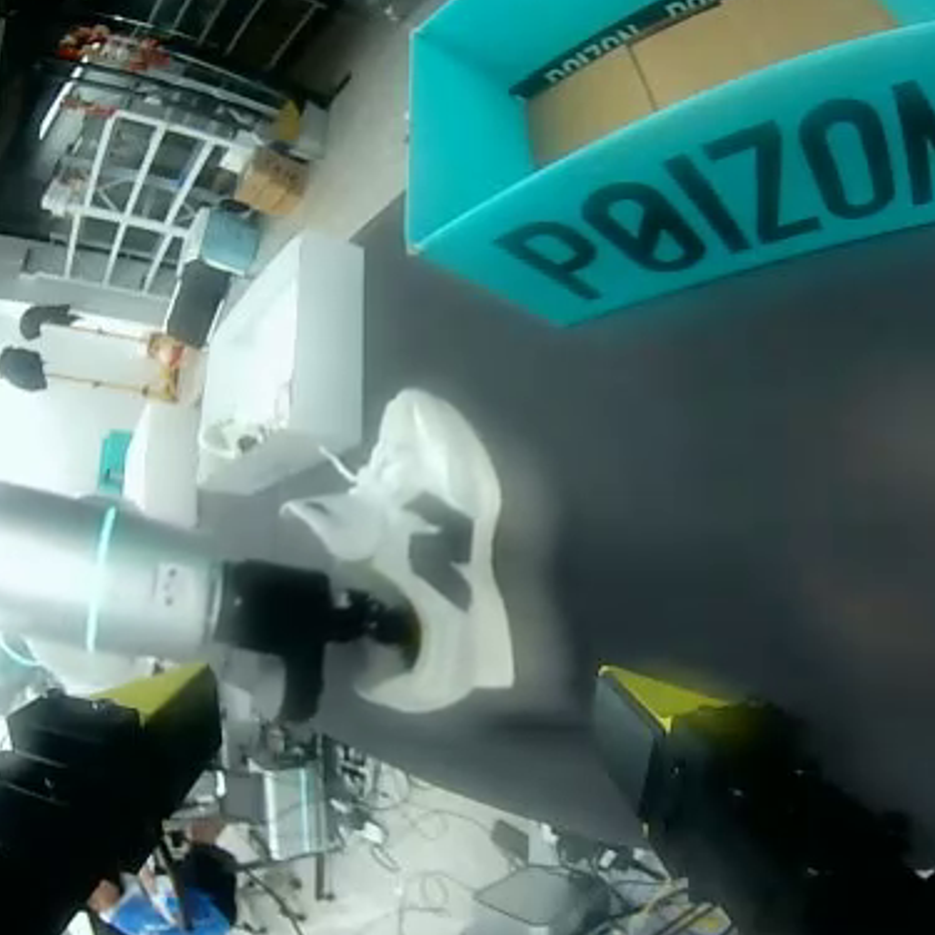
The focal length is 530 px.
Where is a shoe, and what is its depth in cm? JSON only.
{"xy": [415, 517], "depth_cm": 42.4}
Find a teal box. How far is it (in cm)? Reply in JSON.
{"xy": [809, 190], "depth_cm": 18.9}
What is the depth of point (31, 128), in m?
3.262
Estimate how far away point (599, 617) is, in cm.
35.6
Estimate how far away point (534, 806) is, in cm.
37.0
